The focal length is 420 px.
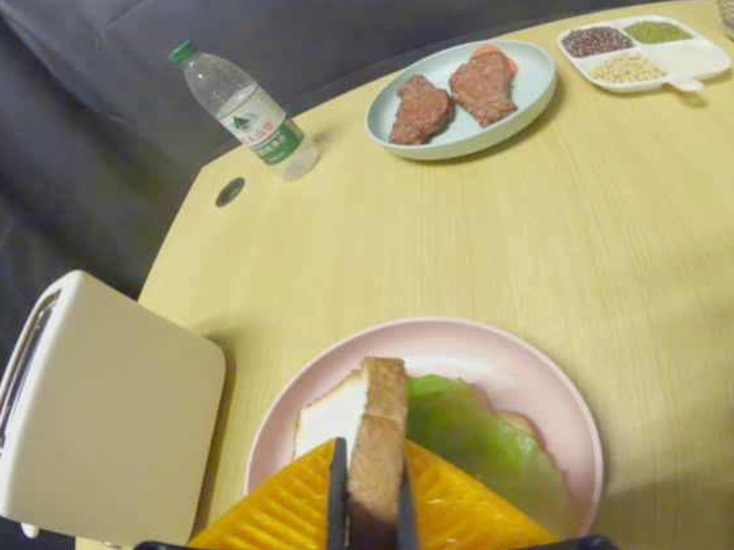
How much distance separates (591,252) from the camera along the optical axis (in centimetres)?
24.1

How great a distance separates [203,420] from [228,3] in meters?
0.629

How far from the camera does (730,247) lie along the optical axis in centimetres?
18.4

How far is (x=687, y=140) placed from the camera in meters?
0.236

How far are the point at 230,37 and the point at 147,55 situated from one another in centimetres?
15.6

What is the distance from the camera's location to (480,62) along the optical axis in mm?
385

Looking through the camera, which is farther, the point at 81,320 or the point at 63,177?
the point at 63,177

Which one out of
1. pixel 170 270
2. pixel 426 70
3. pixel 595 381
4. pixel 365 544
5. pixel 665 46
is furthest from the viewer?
pixel 170 270

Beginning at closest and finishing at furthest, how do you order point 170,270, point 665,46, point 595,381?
point 595,381 → point 665,46 → point 170,270

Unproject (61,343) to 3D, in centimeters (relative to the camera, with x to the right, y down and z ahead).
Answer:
(-19.3, 4.8, 21.1)

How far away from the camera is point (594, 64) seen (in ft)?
1.024

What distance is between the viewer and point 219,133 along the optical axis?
70.2cm

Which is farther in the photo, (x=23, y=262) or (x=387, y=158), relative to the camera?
(x=23, y=262)

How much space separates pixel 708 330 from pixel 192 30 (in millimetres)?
750

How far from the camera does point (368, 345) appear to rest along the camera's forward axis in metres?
0.262

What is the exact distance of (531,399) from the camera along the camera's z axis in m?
0.199

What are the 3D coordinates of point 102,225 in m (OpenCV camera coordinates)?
(-0.468, -0.102, 0.637)

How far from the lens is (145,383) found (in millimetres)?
260

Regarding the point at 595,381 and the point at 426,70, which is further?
the point at 426,70

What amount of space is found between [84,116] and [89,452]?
70.6cm

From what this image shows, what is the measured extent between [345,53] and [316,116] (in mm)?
132

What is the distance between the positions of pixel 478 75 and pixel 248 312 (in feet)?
1.169

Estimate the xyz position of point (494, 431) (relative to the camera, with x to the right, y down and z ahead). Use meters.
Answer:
(0.058, 0.082, 0.174)
